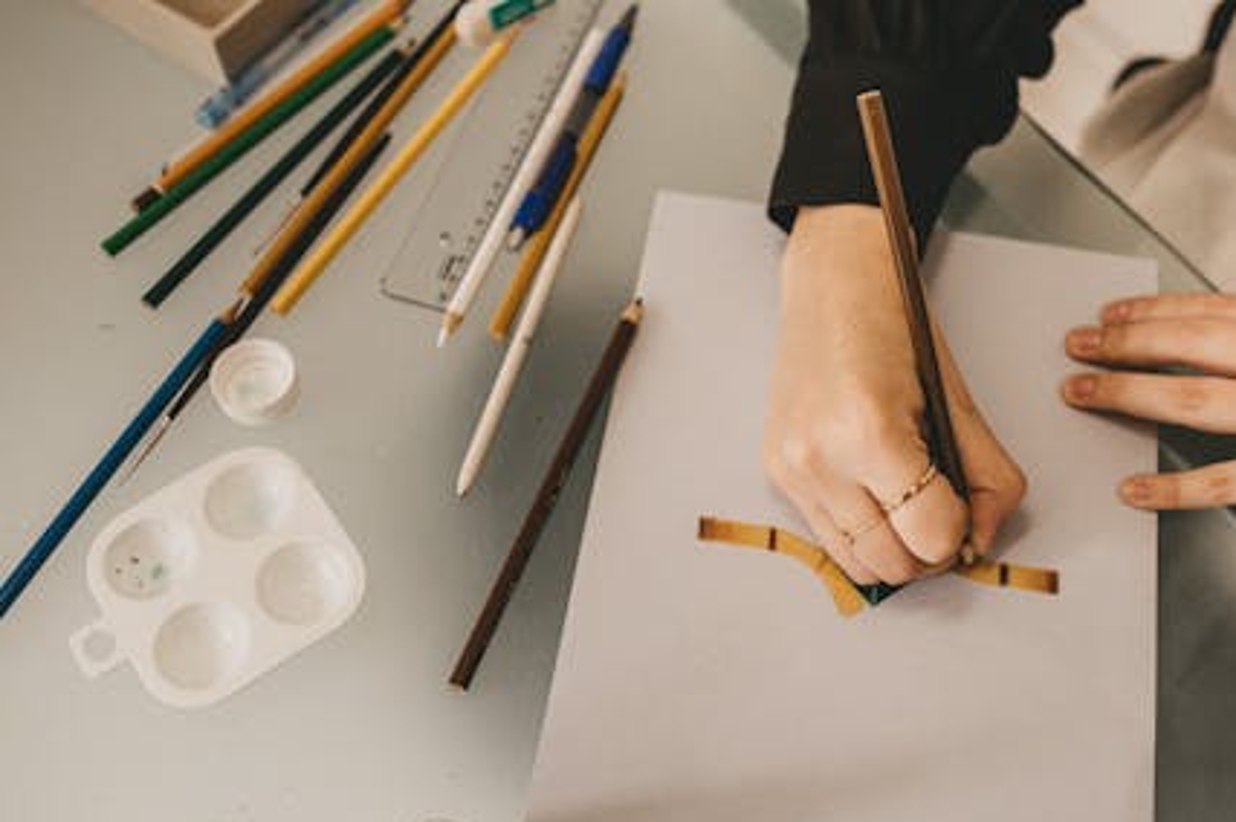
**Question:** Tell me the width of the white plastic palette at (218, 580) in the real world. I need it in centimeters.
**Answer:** 7.7 cm.

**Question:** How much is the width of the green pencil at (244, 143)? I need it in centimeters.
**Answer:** 0.7 cm.

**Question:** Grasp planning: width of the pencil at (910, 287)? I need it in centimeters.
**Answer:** 0.7 cm.

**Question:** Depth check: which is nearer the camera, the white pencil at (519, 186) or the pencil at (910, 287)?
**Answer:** The pencil.

